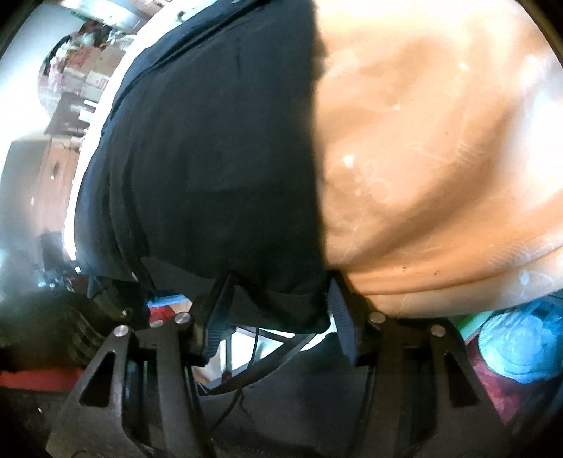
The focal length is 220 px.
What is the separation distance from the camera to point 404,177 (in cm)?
7.9

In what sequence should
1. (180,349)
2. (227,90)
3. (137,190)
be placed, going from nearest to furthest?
(180,349) → (227,90) → (137,190)

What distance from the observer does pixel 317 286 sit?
115 millimetres

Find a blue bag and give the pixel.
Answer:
[520, 341]

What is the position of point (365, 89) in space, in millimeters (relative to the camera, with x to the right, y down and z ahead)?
(43, -68, 86)

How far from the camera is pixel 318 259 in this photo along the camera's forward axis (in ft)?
0.359

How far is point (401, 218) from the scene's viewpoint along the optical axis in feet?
0.272

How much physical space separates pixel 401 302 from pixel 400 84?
11.0 centimetres

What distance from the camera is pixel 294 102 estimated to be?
0.105m

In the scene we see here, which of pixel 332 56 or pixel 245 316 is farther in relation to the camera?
pixel 245 316

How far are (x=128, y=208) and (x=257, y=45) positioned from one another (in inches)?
8.11

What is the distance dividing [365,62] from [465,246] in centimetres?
10.6

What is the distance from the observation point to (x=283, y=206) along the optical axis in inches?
4.38

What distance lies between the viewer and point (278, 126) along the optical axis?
4.29 inches

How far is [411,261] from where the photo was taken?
90 millimetres

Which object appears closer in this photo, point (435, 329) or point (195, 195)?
point (435, 329)

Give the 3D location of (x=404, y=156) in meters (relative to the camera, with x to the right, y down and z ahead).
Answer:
(0.053, -0.031, 0.078)

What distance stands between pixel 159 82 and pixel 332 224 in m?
0.252
